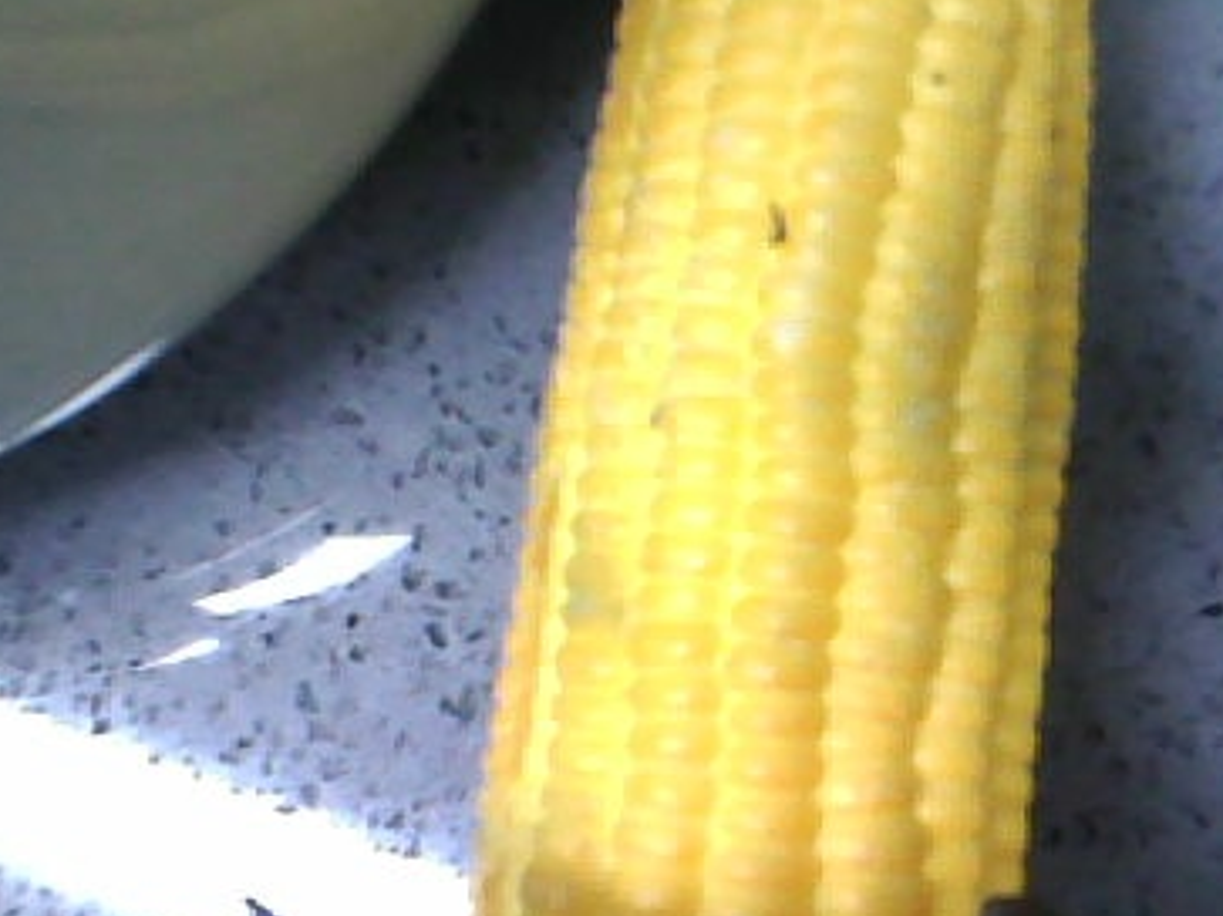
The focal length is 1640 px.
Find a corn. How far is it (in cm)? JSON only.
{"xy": [769, 688], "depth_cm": 13.2}
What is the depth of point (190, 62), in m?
0.141
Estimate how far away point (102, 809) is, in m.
0.188
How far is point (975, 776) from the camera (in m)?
0.136
